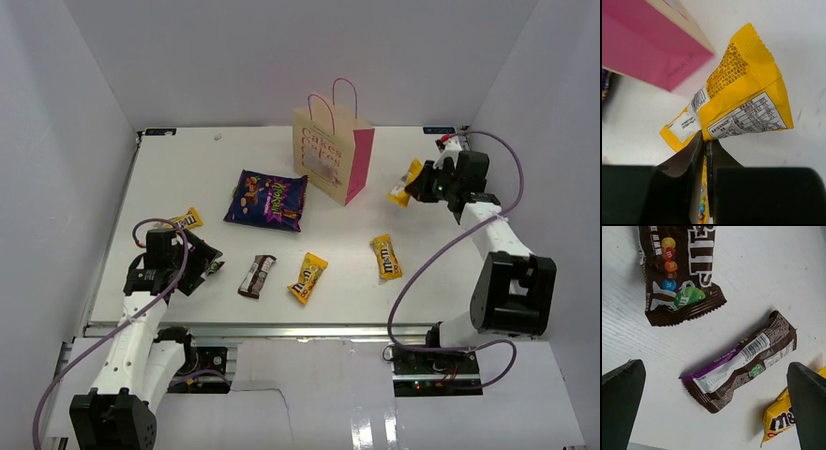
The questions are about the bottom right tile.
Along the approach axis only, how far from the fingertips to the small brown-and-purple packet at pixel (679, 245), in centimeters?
about 7.2 cm

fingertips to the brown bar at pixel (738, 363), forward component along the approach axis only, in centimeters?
about 6.2 cm

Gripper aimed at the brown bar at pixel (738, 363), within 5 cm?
nope

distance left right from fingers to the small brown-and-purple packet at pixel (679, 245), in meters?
0.024 m to the left

